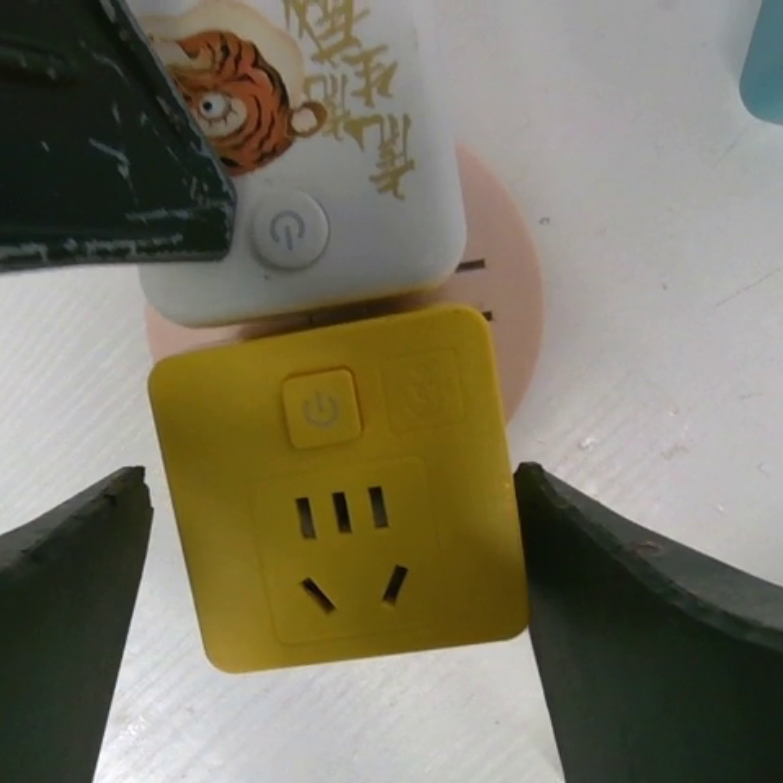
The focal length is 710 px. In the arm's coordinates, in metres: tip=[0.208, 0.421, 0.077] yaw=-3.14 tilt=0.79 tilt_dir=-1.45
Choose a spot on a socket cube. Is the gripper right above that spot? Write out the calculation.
Socket cube: at (359, 229)
Where the gripper would land: (319, 474)
Offset right in the image ≈ 0.010 m
Offset up in the image ≈ 0.047 m
Image right, in the arm's axes = (cos(yaw), sin(yaw)) = (cos(-3.14), sin(-3.14)) = (-1.000, -0.002)
Image up, in the arm's axes = (-sin(yaw), cos(yaw)) = (0.002, -1.000)
Move = offset right × image right + offset up × image up = 0.010 × (-1.000, -0.002) + 0.047 × (0.002, -1.000) = (-0.010, -0.047) m
Target = tip + move = (0.208, 0.421) + (-0.010, -0.047) = (0.198, 0.374) m
Distance to move = √((-0.010)² + (-0.047)²) = 0.048 m
Lined up (within 0.02 m)? 0.048 ≥ 0.02, so no
